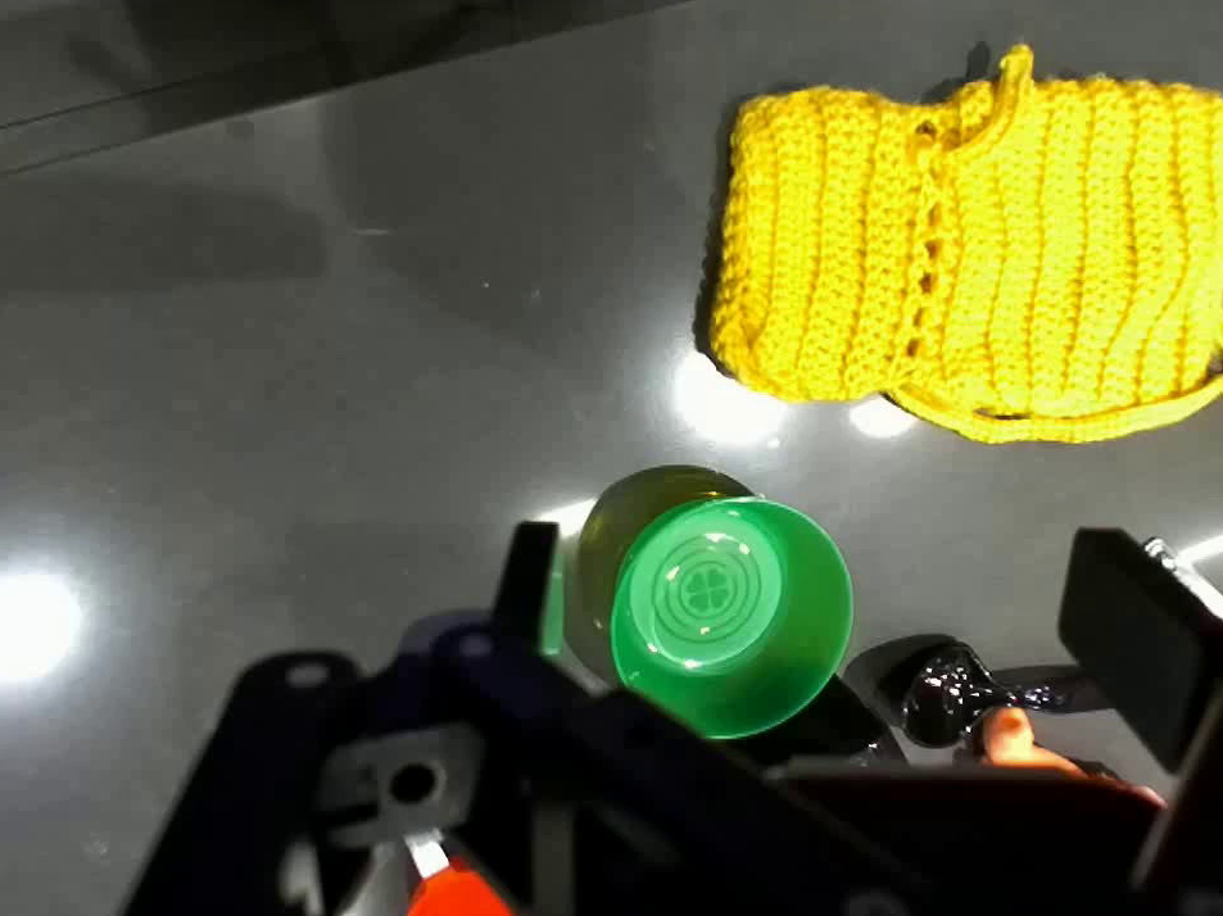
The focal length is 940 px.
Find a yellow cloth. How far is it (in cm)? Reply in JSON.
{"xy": [978, 239], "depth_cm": 45.0}
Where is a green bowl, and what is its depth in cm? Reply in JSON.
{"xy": [732, 613], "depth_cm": 48.7}
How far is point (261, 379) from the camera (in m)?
0.416
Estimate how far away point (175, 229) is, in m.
0.395
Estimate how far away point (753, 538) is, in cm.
47.7
